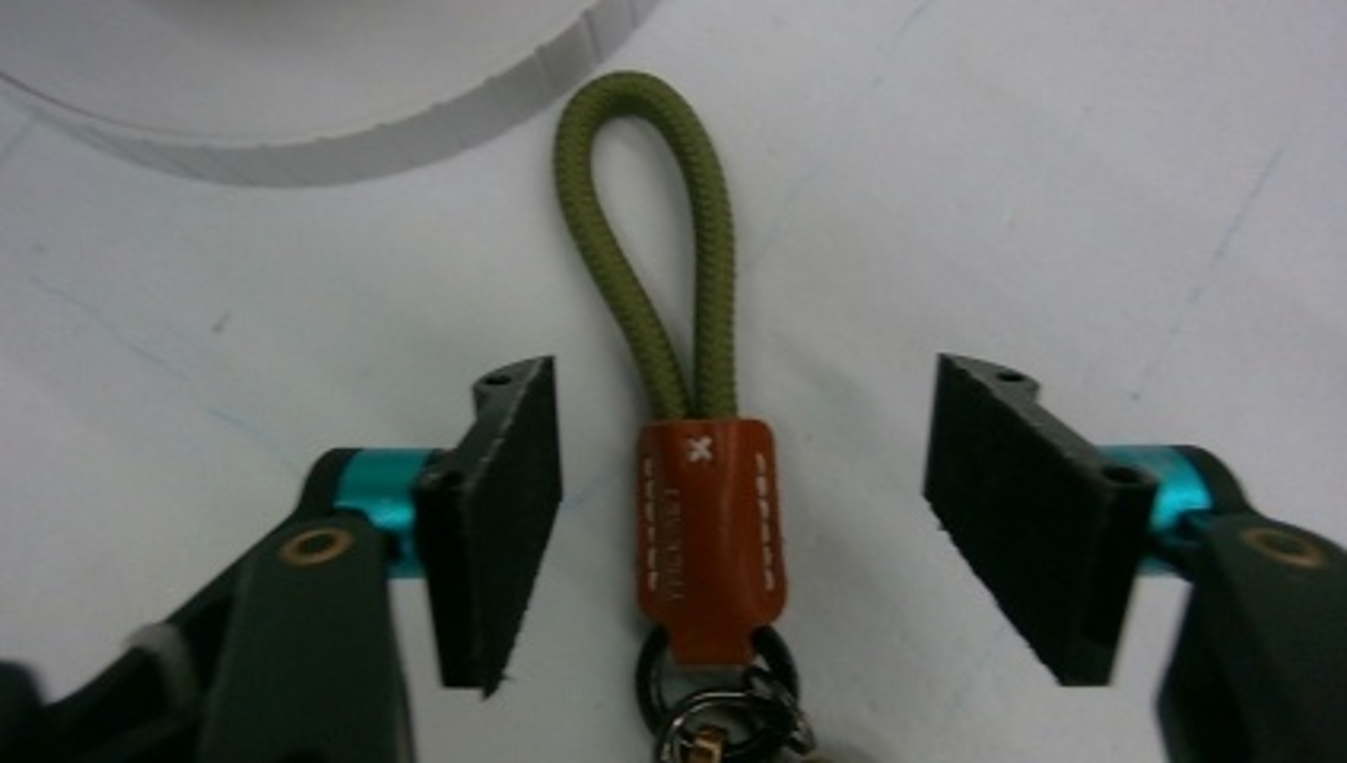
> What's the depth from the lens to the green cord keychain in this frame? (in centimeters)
10.9 centimeters
